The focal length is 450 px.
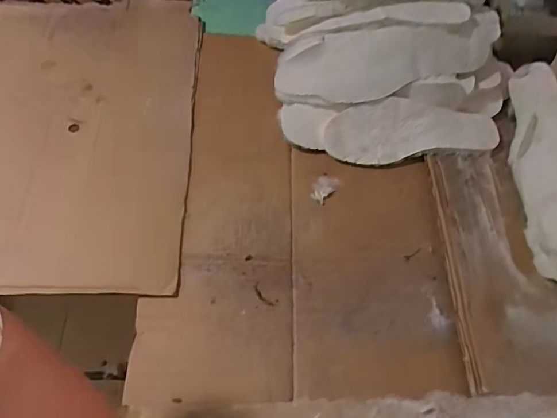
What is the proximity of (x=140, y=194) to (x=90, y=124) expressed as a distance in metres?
0.156

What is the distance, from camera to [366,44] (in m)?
0.640

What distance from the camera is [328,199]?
2.045ft

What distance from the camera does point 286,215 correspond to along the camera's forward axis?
0.607 meters

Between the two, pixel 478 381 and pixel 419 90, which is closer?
pixel 478 381

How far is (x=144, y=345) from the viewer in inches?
20.77

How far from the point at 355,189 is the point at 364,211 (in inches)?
1.41

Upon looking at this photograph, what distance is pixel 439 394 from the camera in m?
0.492

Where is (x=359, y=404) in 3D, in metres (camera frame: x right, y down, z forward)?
(0.088, 0.211, 0.488)

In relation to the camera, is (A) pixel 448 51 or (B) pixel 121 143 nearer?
(B) pixel 121 143

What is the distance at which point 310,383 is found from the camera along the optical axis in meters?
0.501

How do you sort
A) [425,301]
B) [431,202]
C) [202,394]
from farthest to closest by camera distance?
[431,202] → [425,301] → [202,394]

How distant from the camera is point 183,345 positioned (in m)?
0.522

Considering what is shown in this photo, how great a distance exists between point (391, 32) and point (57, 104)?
0.520 meters

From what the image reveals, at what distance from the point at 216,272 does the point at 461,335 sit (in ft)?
1.000

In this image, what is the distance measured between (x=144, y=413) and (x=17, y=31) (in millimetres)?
676

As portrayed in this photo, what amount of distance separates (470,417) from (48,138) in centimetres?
68.3

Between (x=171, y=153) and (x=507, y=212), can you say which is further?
(x=507, y=212)

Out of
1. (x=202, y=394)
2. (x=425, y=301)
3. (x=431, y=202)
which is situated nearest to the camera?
(x=202, y=394)

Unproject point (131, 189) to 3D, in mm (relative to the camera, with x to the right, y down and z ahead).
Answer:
(-196, -26, 601)

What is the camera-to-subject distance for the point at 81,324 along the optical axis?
1.752ft

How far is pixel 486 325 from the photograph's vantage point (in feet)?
1.784

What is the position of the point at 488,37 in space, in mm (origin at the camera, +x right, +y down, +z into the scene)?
(309, -253, 663)
